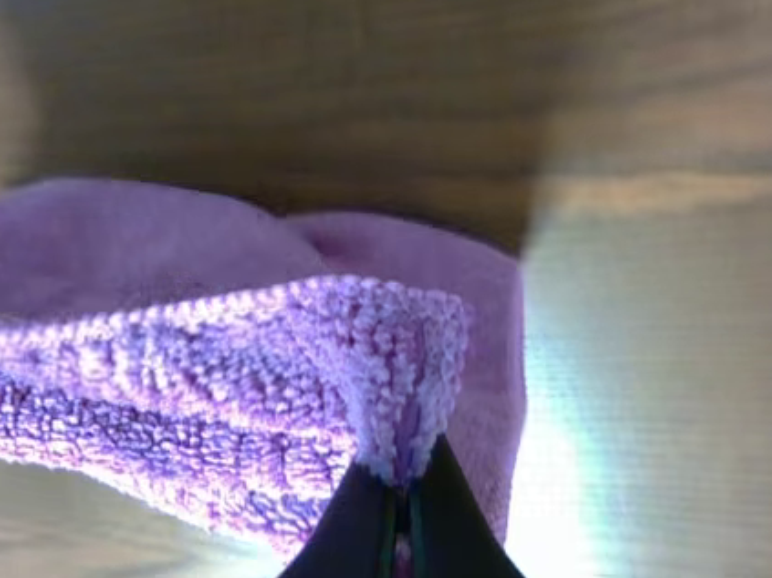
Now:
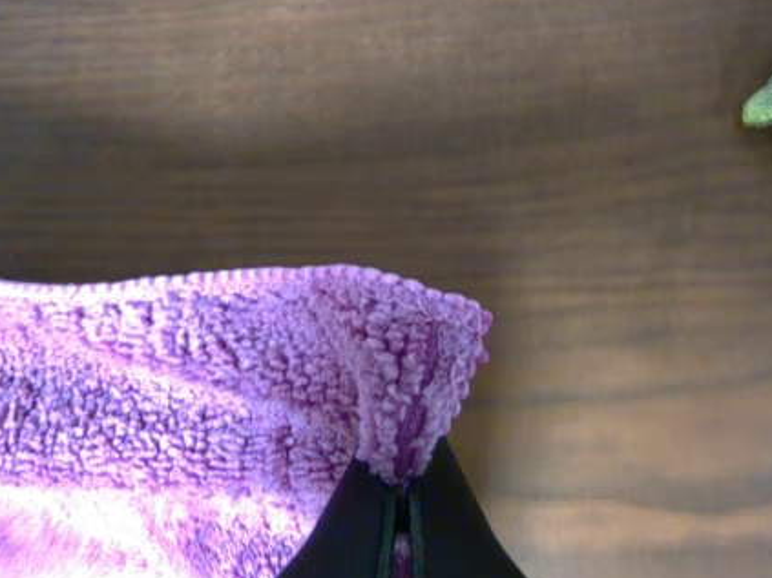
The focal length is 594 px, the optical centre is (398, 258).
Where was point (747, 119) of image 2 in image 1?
out of view
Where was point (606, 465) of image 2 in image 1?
[682, 143]
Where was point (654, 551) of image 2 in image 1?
[723, 208]
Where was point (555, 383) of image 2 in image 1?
[636, 79]
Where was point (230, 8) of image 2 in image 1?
out of view
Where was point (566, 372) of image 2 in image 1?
[646, 68]
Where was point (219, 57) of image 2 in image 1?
out of view
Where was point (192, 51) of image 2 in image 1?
out of view
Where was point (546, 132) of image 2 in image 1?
out of view
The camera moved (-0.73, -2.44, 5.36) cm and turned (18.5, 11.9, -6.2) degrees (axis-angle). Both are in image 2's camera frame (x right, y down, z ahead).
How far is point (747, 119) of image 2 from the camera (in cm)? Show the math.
Same point in image 1: out of view, so can't triangulate
Depth by eye: about 19.3 cm
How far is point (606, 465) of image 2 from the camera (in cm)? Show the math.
Same point in image 1: (682, 143)
Lens distortion: small
Corrected for the turn = (682, 143) rotated by (-18.5, -11.9, 6.2) degrees = (541, 361)
Parallax in y = 361 - 465 = -104 px
Pixels from centre = 361 - 258 = 103 px
Depth = (focal length * move down - pixels from centre * move ahead) / parallax = (594 * (-2.44) - 103 * 5.36) / (-104) = (-1449.36 - 552.08) / (-104) = -2001.44 / (-104) = 19.2 cm
